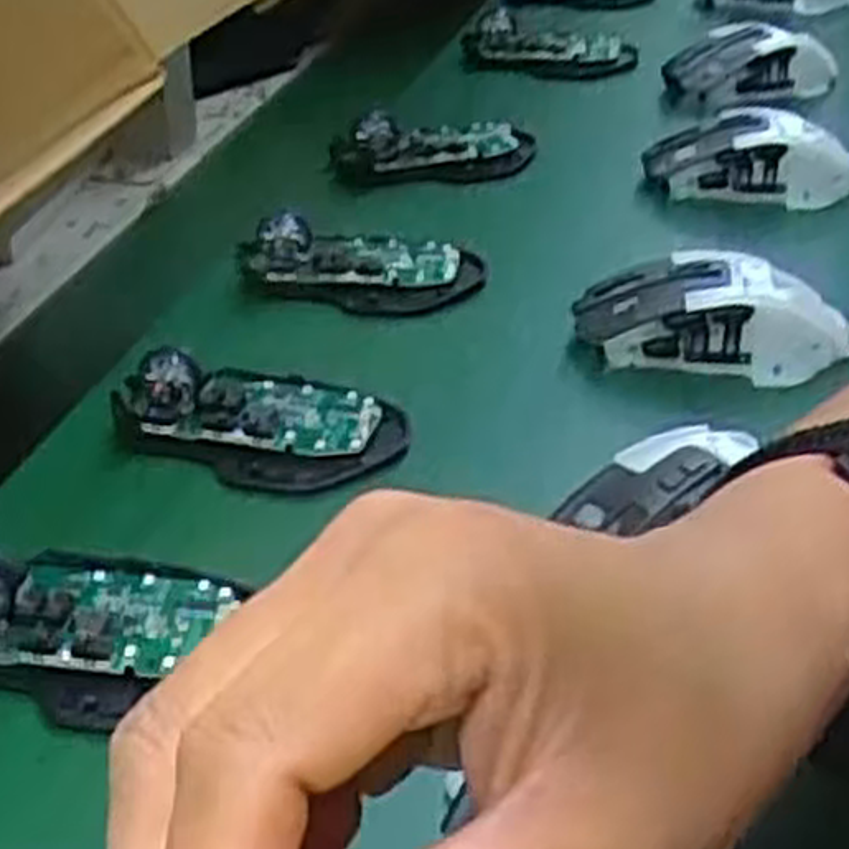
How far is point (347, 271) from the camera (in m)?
0.612
